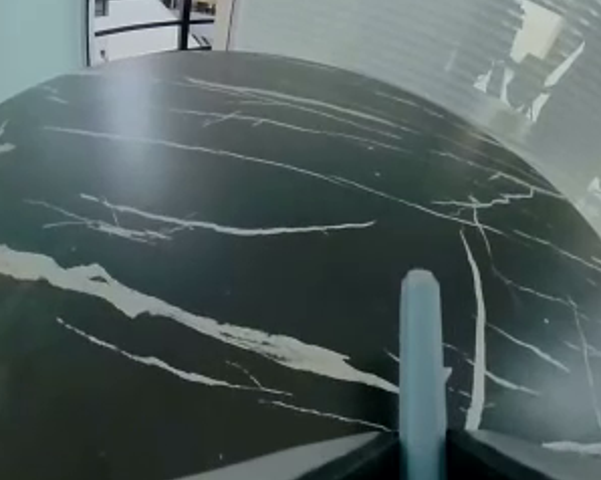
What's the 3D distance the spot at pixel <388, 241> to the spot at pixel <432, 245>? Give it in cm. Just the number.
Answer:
3.6
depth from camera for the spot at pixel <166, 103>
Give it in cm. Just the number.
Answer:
34.7
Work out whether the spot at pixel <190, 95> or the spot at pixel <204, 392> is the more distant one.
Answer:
spot at pixel <190, 95>
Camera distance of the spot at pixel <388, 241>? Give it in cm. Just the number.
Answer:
21.1
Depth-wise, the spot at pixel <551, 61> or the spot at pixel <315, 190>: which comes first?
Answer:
spot at pixel <315, 190>
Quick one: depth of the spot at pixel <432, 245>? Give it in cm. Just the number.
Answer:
21.3
